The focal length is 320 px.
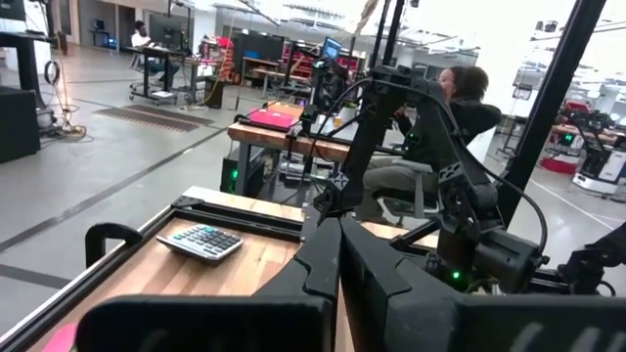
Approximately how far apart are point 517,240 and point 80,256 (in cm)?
218.7

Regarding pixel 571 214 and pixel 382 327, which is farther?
pixel 571 214

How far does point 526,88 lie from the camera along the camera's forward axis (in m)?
4.400

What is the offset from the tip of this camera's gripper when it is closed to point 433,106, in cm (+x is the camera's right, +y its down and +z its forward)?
(19.9, -14.7, 44.7)

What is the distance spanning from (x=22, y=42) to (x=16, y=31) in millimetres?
100

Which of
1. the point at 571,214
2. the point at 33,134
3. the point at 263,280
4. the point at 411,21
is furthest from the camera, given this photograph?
the point at 411,21

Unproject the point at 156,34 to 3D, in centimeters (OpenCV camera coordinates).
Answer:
(-242.7, -220.9, 482.3)

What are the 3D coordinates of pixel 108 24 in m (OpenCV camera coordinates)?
(-3.385, -2.512, 5.123)

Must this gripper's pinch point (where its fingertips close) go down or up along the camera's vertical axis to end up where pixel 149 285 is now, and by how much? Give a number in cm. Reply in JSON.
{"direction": "down", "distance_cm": 16.1}

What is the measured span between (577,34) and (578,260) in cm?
49.5

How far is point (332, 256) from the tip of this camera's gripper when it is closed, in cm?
3.5

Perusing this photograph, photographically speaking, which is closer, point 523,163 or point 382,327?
point 382,327

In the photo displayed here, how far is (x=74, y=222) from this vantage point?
2114 mm

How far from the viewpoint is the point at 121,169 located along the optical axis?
298.1 cm

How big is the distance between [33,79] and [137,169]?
1659mm

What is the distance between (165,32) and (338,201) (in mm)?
5244

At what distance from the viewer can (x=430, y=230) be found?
0.701m

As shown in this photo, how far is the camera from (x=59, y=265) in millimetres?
1733

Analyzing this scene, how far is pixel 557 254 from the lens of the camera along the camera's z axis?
2.831m

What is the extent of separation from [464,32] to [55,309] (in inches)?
201.75

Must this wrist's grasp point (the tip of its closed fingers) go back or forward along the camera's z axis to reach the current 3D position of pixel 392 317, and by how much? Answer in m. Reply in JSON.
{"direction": "back", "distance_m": 0.052}

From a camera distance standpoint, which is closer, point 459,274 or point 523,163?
point 459,274

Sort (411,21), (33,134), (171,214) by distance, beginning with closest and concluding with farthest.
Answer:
(171,214), (33,134), (411,21)

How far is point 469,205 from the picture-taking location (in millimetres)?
499

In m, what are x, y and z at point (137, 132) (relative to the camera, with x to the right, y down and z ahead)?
(-2.279, -0.589, 4.040)

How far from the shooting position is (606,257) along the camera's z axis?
2.238 ft

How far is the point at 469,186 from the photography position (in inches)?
19.72
